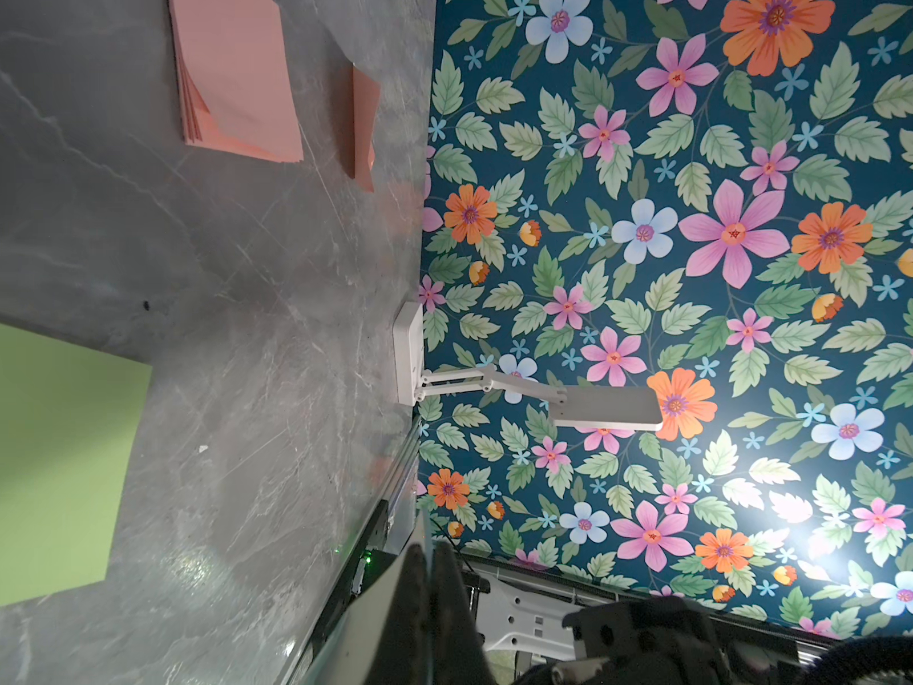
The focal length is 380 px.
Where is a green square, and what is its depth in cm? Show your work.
Pixel: (22, 405)
Edge pixels: (28, 332), (28, 598)
Span in pixels = 598 - 332 = 266 px
True span ~ 8.5 cm
Depth = focal length * true span / span in pixels = 380 * 8.5 / 266 = 12.1 cm
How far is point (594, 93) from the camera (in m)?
0.546
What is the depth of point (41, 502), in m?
0.128
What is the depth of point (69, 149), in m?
0.126
